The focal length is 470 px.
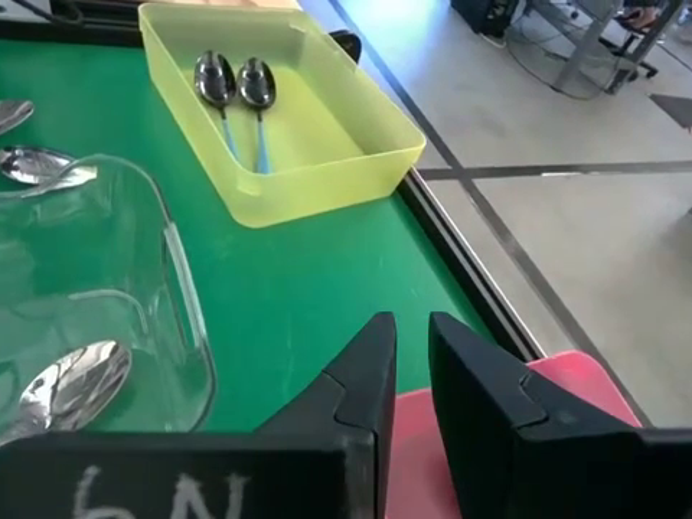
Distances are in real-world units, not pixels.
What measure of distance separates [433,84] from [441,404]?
8.712 ft

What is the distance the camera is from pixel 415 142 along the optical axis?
1.427 feet

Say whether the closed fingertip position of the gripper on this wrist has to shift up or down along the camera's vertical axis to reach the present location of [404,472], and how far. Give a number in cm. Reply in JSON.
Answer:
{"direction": "down", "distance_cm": 11.7}

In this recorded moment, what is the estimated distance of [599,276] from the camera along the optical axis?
184.2 cm

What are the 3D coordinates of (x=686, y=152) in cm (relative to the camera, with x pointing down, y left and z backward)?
(-68.9, -218.9, -284.4)

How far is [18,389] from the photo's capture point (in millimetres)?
272

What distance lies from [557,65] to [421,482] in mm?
3450

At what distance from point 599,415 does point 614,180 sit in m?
2.73

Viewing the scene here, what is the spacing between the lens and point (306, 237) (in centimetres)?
40.5

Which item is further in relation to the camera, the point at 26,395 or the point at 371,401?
the point at 26,395

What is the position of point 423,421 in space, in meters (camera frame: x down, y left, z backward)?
(0.099, -0.047, -0.284)

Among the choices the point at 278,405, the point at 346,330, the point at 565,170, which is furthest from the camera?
the point at 565,170

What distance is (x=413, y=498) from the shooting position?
0.939 ft

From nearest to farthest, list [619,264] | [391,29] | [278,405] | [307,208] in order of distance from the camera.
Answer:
[278,405] < [307,208] < [619,264] < [391,29]

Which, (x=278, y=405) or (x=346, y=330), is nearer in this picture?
(x=278, y=405)

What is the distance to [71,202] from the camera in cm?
36.3

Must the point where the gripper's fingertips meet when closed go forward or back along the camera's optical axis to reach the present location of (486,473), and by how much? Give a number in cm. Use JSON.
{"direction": "back", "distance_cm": 3.7}

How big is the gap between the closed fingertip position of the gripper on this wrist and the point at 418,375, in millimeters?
249

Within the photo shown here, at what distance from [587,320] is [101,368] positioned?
1.74 m

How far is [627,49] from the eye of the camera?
3.21 meters

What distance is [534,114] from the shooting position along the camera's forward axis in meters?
2.61

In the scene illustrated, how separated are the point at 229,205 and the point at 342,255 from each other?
101 millimetres

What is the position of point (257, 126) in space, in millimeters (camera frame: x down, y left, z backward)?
(-135, 89, -482)

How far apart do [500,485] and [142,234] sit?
28.0 centimetres

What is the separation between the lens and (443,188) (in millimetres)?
1934

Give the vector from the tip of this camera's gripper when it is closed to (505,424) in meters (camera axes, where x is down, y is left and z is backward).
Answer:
(0.005, -0.004, 0.045)

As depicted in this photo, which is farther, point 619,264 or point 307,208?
point 619,264
